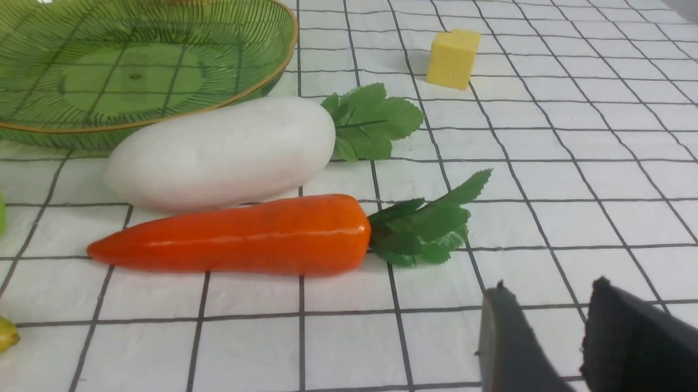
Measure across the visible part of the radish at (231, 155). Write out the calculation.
True size ≈ 13.2 cm
Endpoints: (107, 185), (334, 132)
Size in pixels = √((334 − 107)² + (185 − 132)²) = 233 px
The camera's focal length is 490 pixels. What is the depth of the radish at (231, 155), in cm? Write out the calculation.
Distance from the camera = focal length × true size ÷ size in pixels = 490 × 13.2 ÷ 233 = 27.8 cm
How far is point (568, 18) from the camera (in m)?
0.534
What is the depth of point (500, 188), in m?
0.333
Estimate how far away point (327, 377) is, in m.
0.230
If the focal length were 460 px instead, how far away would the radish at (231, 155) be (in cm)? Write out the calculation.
Distance from the camera = focal length × true size ÷ size in pixels = 460 × 13.2 ÷ 233 = 26.1 cm
